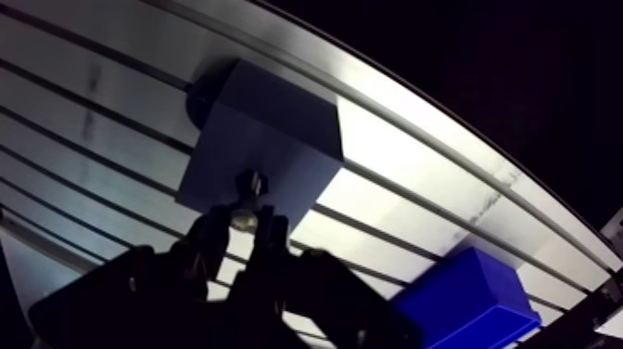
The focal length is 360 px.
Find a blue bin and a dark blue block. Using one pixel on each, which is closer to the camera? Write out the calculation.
Blue bin: pixel (464, 302), depth ≈ 30.1 cm
Dark blue block: pixel (271, 123), depth ≈ 17.9 cm
Comparison: 17.9 < 30.1
Closer to the camera: dark blue block
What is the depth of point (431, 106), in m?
0.239
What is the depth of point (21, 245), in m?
0.337
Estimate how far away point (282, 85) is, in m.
0.221
